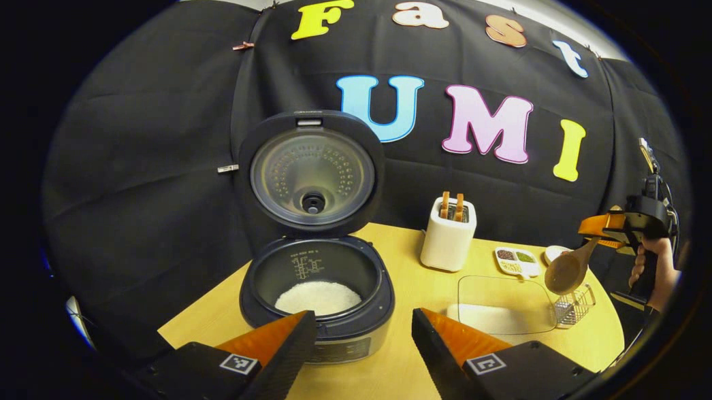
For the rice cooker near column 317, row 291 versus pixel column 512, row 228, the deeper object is pixel column 512, row 228.
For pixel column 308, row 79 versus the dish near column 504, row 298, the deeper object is pixel column 308, row 79.
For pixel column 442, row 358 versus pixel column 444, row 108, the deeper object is pixel column 444, row 108.
